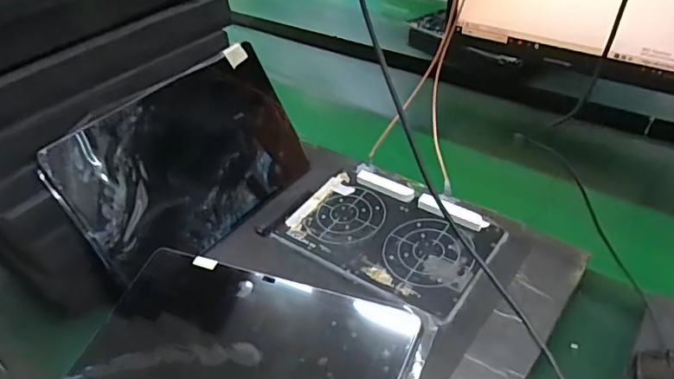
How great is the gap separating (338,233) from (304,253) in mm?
43

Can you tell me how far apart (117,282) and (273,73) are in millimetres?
805

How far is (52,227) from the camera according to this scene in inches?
18.91

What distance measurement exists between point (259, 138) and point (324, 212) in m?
0.114

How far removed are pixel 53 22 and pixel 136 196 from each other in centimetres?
17.8

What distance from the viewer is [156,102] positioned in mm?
523

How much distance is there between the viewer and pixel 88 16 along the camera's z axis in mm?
515

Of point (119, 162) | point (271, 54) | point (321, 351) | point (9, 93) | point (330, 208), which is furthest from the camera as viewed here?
point (271, 54)

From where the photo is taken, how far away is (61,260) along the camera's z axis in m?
0.500

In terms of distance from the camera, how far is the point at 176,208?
0.540 metres

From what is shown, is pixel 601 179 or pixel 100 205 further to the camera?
pixel 601 179

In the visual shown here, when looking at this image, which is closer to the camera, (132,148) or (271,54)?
(132,148)

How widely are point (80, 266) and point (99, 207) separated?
0.238ft

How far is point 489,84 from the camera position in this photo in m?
0.857

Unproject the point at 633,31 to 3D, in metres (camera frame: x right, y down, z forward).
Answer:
(0.384, -0.204, 0.676)

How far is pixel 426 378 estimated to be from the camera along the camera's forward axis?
0.422 m

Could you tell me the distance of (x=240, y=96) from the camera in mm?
581

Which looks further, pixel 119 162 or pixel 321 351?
pixel 119 162

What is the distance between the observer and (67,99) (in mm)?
473

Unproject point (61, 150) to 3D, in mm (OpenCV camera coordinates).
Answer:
(-243, -34, 459)

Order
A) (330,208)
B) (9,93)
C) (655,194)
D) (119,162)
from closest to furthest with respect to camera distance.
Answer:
(9,93)
(119,162)
(330,208)
(655,194)

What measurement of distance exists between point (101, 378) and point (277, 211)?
0.262m

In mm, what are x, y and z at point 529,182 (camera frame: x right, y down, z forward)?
(286, -11, 771)
